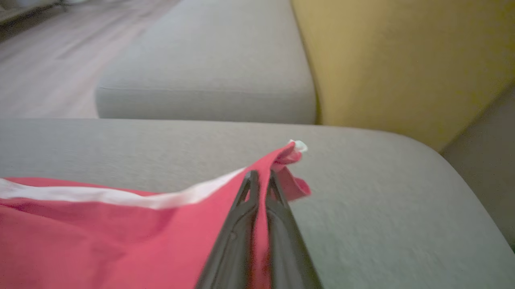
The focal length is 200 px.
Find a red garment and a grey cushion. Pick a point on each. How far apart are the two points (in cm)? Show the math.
Red garment: pixel (91, 236), depth ≈ 15.5 cm
Grey cushion: pixel (213, 66), depth ≈ 46.2 cm
Difference in the image plane ≈ 28.3 cm
Depth difference = 46.2 − 15.5 = 30.7 cm
Distance = √(difference in the image plane² + depth difference²) = √(28.3² + 30.7²) = 41.8 cm
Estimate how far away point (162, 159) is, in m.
0.25
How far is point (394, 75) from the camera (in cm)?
33.7
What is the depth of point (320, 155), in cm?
26.8
